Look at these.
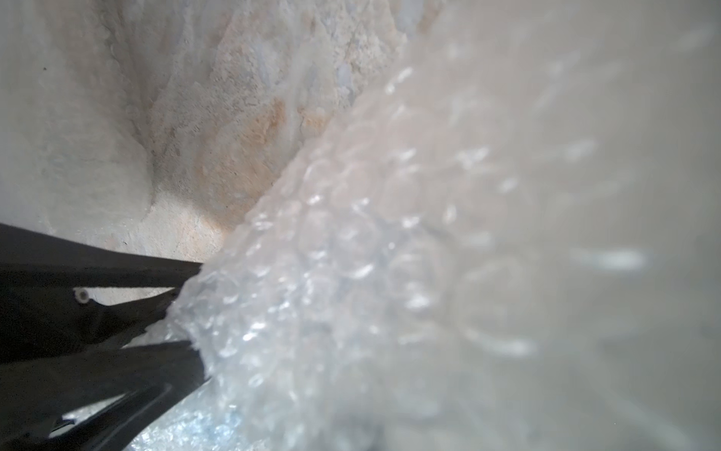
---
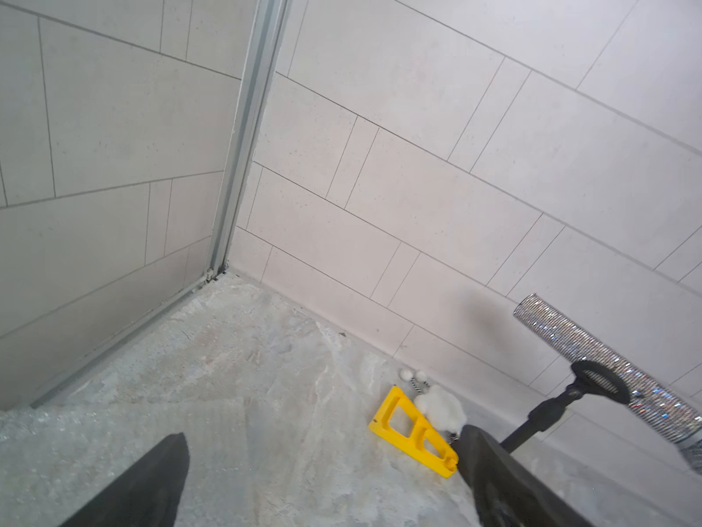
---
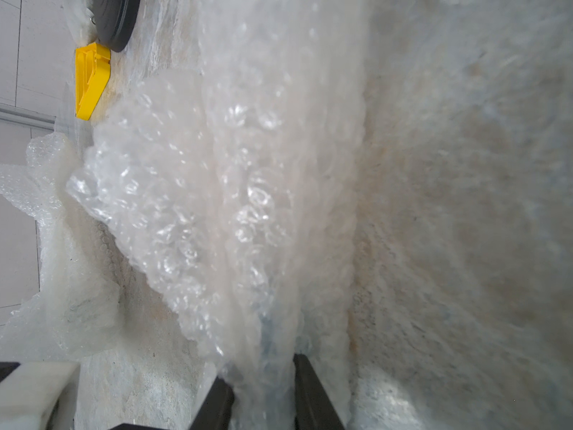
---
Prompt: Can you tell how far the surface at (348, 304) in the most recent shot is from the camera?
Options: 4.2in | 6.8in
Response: 4.2in

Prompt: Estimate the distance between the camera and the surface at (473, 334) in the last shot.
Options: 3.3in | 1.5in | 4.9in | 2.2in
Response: 3.3in

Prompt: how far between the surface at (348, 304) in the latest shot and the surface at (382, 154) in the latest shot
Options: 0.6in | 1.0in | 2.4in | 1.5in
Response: 2.4in

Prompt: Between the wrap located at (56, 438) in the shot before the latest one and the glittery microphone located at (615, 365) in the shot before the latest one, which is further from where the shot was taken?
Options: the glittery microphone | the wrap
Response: the glittery microphone

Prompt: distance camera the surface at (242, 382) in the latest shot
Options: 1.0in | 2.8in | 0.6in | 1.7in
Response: 2.8in

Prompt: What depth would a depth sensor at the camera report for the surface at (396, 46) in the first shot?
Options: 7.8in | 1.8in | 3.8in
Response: 3.8in

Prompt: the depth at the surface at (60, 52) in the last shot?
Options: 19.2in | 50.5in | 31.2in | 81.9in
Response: 19.2in

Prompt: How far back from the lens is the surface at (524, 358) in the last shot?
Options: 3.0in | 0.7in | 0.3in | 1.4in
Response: 3.0in

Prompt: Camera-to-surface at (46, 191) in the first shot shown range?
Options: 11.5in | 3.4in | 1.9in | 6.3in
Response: 6.3in

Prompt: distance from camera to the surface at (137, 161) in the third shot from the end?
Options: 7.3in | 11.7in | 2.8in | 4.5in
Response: 7.3in

